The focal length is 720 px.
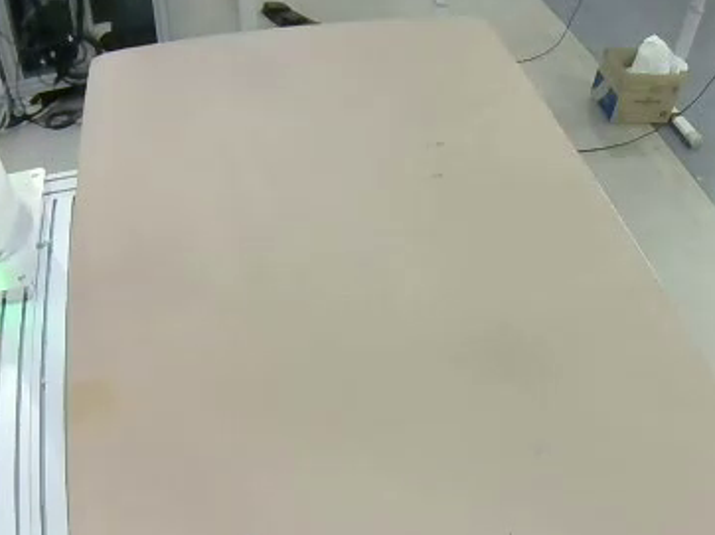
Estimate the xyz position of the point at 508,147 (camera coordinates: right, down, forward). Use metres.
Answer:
(0.184, -0.151, 0.854)

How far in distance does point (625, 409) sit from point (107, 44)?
2500 millimetres

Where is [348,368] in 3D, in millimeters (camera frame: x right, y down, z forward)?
(-8, 89, 627)

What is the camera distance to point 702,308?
6.125 feet

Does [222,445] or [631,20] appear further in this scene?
[631,20]

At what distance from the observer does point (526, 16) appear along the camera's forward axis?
3.047 meters

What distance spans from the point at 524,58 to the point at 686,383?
7.816 feet

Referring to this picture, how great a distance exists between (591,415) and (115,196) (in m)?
0.560

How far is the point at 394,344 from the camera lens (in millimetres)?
646

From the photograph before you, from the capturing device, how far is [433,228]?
29.56 inches

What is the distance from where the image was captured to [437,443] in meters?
0.577

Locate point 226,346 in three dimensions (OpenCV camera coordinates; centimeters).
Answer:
(-12.1, 7.1, 64.2)

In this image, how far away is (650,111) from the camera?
7.922 ft

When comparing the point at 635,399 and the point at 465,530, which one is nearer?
the point at 465,530

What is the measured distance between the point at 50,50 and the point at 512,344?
2.298 metres

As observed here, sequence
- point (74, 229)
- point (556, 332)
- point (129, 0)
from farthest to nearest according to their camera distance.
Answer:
1. point (129, 0)
2. point (74, 229)
3. point (556, 332)

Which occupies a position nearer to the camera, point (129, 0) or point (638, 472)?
point (638, 472)

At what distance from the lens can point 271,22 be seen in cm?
292.0

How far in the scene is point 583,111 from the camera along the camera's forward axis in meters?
2.512

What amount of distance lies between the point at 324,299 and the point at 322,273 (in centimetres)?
3.4

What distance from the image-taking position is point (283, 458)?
56.5 centimetres

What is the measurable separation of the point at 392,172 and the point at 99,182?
13.44 inches

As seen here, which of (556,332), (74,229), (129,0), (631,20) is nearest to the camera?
(556,332)
